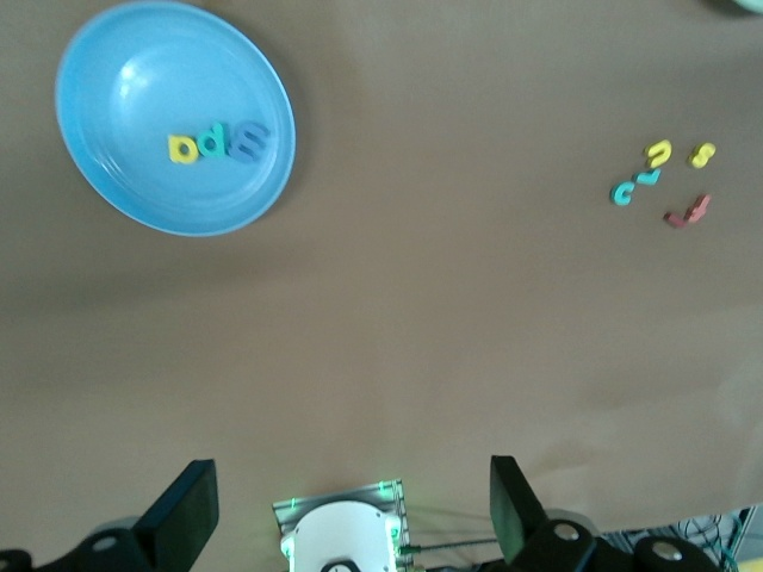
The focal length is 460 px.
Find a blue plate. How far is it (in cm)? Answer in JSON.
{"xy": [132, 95], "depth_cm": 40.7}
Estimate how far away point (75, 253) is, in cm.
46.8
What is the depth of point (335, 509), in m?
0.686
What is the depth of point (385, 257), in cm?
52.1
